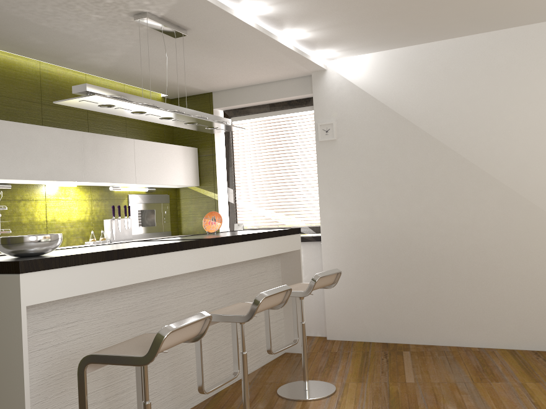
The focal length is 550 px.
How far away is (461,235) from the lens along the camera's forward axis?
15.9 ft

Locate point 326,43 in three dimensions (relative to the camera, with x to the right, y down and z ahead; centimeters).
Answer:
(47, -143, 481)

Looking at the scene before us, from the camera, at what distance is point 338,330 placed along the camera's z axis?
17.6 ft

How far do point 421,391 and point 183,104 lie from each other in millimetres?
4069

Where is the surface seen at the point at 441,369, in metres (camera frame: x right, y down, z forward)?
(1.30, 1.28, 4.23)

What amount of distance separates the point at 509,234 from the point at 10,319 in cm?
389

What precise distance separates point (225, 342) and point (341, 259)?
65.6 inches

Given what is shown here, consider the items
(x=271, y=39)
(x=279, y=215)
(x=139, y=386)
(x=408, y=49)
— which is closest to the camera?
(x=139, y=386)

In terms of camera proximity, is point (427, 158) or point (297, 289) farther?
point (427, 158)

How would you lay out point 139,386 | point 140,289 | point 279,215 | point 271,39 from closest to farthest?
point 139,386 → point 140,289 → point 271,39 → point 279,215

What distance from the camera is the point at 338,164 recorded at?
211 inches

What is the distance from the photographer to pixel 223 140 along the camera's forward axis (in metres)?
6.29

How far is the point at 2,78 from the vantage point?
4.42m

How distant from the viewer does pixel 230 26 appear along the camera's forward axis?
4.02m

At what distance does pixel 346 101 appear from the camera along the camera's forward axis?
5316mm

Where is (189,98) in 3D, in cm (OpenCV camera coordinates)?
(-95, -121, 628)

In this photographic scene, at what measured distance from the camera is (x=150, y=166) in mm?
5463

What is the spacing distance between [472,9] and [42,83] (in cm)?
359

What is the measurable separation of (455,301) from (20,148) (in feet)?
12.5

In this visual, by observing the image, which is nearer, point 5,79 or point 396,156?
point 5,79

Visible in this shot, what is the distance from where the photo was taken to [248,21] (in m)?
3.99

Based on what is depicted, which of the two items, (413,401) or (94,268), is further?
(413,401)

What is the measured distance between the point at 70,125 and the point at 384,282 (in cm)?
324
